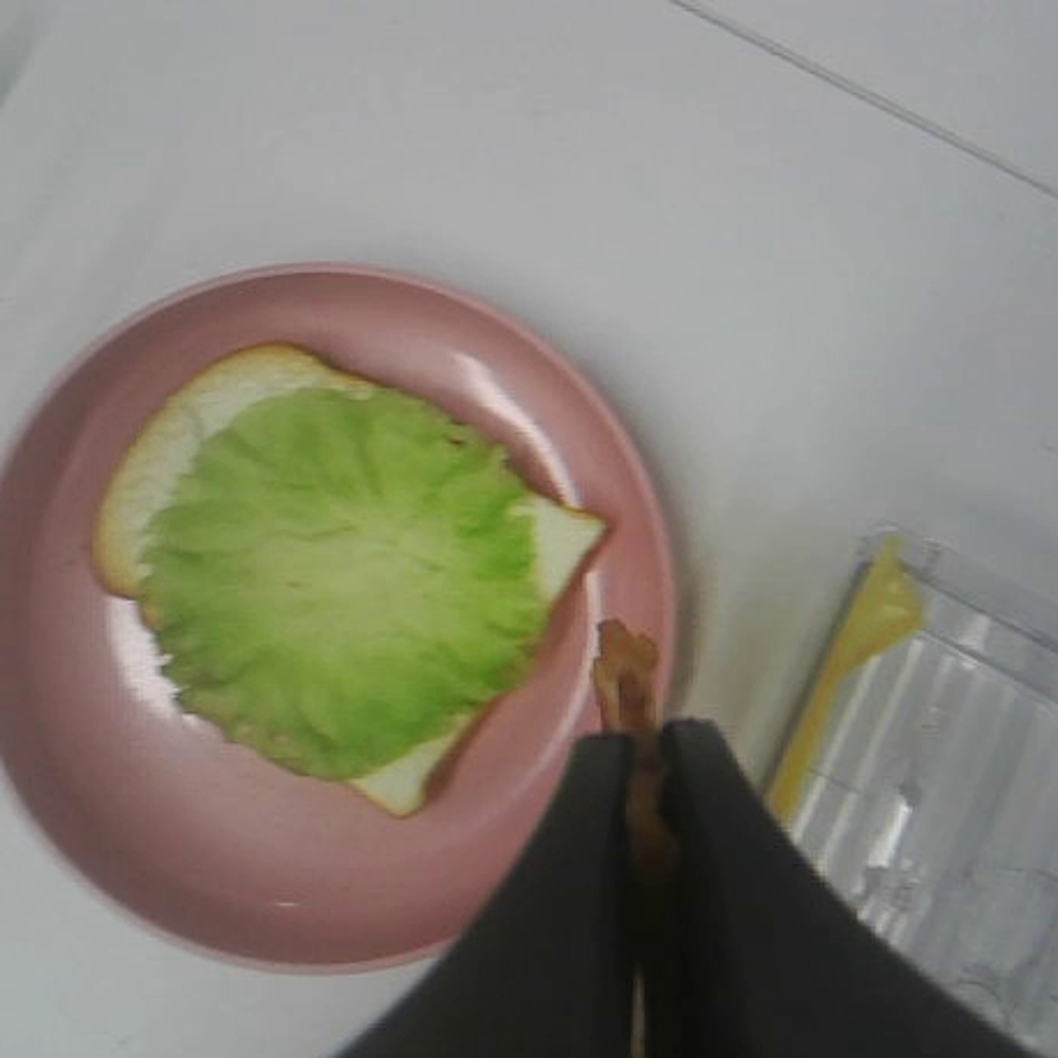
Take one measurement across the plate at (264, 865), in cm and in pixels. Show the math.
Physical size ~ 20.1 cm
Edge pixels: (81, 872), (527, 336)
Size in pixels = sqrt((527 - 81)**2 + (872 - 336)**2) = 697 px
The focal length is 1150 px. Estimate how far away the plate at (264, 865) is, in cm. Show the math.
Distance = focal length * physical size / size in pixels = 1150 * 20.1 / 697 = 33.2 cm
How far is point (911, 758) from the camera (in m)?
0.378
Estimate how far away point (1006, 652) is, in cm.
38.5
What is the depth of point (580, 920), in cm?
8.2
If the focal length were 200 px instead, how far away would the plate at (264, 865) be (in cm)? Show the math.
Distance = focal length * physical size / size in pixels = 200 * 20.1 / 697 = 5.8 cm
